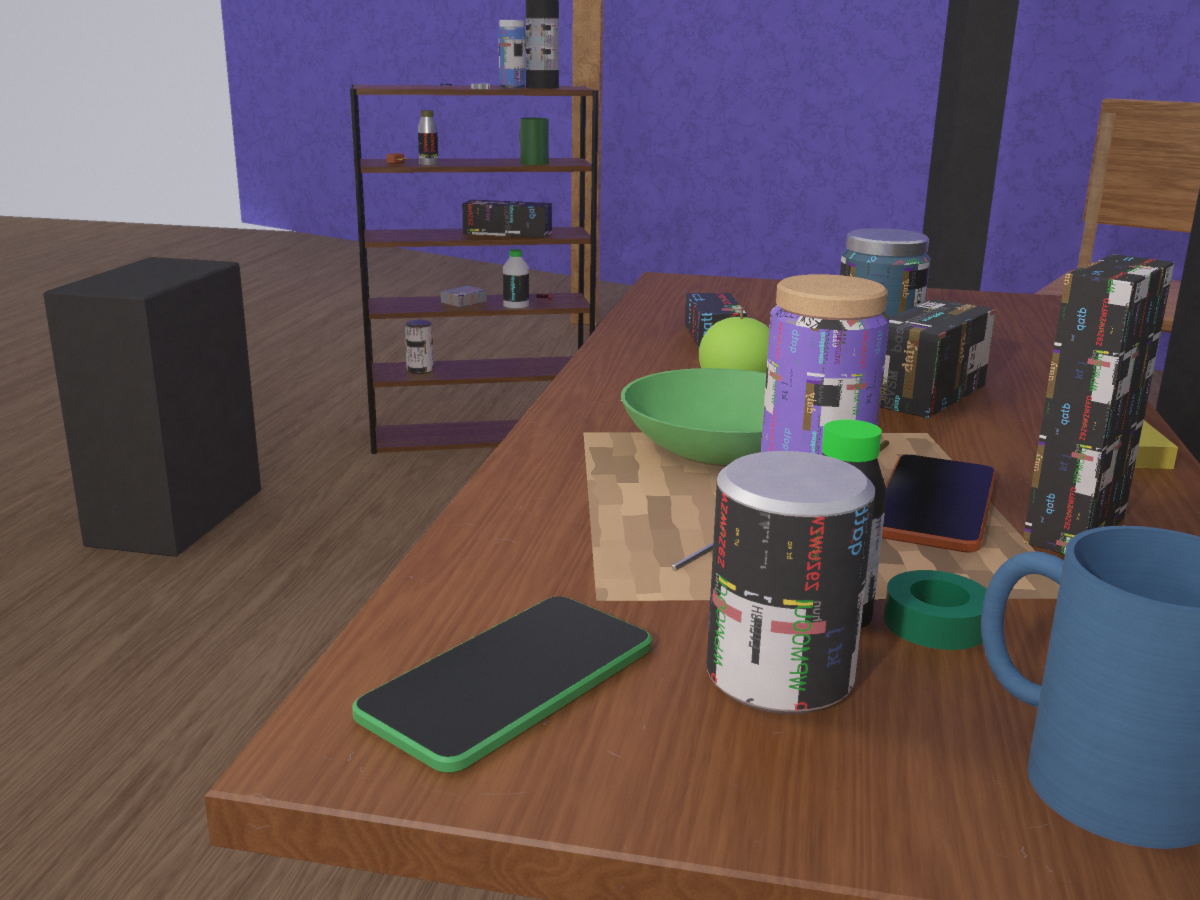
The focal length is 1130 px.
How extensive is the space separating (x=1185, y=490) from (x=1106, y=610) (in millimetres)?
442

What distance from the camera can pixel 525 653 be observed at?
22.69 inches

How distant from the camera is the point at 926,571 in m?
0.65

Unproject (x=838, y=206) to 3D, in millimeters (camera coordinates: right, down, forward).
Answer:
(844, -862, 4012)

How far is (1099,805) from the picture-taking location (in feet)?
1.51

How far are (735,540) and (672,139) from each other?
398.7 cm

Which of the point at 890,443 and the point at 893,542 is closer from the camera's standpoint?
the point at 893,542

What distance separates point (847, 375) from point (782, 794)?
0.31m

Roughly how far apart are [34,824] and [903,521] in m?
1.27

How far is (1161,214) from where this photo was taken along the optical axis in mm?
2569

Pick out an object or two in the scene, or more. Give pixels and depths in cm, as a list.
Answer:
- phone [500,682]: 55.1 cm
- mug [1114,682]: 44.4 cm

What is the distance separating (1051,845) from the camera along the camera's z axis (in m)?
0.46

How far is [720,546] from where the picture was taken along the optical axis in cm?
53.6

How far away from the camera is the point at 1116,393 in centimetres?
67.5

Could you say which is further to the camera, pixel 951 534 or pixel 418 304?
pixel 418 304

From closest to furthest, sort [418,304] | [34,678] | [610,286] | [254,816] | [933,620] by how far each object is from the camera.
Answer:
1. [254,816]
2. [933,620]
3. [34,678]
4. [418,304]
5. [610,286]

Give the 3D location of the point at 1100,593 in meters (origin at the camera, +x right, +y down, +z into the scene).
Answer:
(0.195, 0.056, 0.441)

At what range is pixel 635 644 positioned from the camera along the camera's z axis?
1.924 ft
